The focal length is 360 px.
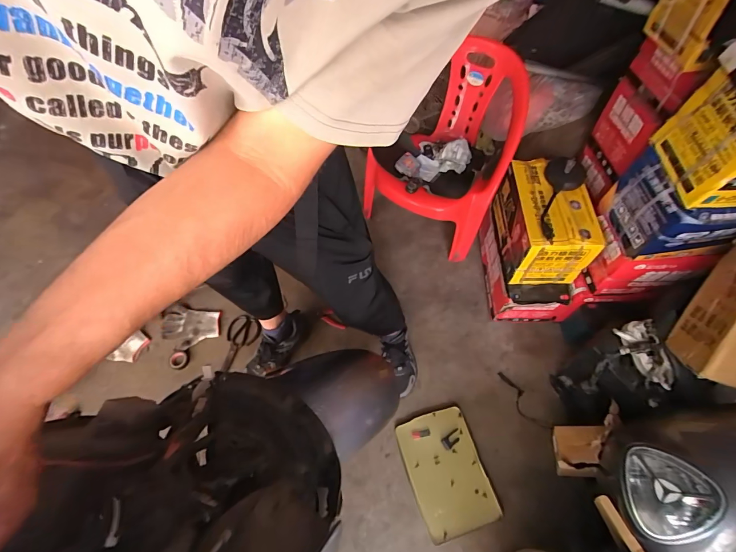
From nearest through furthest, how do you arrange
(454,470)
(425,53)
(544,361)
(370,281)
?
(425,53), (370,281), (454,470), (544,361)

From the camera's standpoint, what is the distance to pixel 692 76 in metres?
0.750

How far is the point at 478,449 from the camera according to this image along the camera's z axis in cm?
109.9

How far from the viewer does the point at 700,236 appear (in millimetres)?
739

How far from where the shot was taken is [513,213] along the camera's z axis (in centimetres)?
103.7

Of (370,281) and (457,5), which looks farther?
(370,281)

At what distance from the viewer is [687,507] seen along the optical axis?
0.698m

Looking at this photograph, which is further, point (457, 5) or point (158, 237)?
point (158, 237)

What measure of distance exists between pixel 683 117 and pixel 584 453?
0.787 metres

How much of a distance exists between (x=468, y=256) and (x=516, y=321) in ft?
0.932

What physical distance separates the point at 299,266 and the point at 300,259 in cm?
1.5

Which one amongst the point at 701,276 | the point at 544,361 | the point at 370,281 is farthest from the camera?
the point at 544,361

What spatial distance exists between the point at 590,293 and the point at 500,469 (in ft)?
1.868

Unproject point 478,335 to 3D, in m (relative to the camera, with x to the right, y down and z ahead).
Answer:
(0.383, 0.206, 1.235)

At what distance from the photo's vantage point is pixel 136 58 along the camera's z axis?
221mm

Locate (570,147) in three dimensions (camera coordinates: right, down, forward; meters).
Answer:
(0.646, -0.410, 1.141)

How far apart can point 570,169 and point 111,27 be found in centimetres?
106.5

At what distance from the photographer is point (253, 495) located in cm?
39.5

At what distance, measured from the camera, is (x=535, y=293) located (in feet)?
3.468

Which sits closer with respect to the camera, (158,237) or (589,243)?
(158,237)

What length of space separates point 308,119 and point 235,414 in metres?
0.476

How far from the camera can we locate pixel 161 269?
25.8 cm

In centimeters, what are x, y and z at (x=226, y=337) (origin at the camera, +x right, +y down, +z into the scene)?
(-48.2, 20.9, 122.1)
